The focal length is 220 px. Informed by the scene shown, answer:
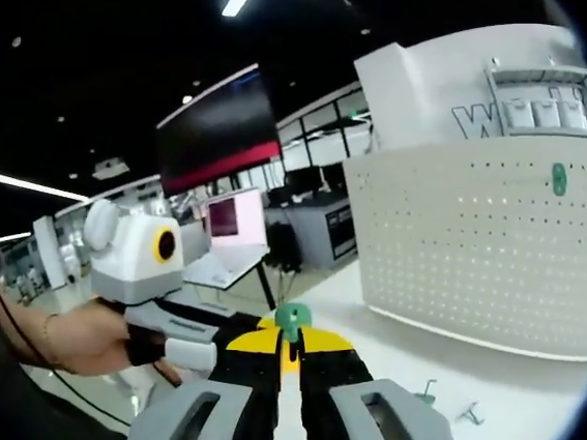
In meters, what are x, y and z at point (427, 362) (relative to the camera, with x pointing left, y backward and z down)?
(-0.247, -0.283, 0.259)

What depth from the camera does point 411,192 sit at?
1.110 ft

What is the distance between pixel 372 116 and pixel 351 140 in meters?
1.27

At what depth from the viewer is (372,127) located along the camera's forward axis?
2520 millimetres

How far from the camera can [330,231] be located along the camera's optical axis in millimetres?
2486

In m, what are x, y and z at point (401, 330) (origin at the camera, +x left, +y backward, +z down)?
(-0.236, -0.394, 0.240)

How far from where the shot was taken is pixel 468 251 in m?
0.27

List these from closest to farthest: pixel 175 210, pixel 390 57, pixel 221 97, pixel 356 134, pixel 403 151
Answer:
pixel 403 151 < pixel 221 97 < pixel 390 57 < pixel 356 134 < pixel 175 210

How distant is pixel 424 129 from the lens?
206.3cm

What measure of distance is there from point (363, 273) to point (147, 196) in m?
5.67

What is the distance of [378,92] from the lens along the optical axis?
2.33 metres

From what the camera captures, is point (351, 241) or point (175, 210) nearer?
point (351, 241)

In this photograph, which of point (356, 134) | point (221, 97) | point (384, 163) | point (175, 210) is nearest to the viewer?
point (384, 163)

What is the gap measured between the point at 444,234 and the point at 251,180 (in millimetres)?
6253

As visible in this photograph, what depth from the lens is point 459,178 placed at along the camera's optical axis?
0.26m

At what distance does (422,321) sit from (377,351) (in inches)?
4.72

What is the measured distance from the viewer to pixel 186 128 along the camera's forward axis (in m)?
0.72

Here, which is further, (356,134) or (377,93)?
(356,134)

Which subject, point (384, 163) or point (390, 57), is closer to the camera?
point (384, 163)

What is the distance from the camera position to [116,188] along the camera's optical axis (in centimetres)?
405.8

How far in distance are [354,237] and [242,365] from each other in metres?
2.85

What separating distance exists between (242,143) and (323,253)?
209.1cm

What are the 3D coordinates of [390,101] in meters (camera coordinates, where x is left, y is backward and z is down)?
(-1.210, -2.253, -1.471)
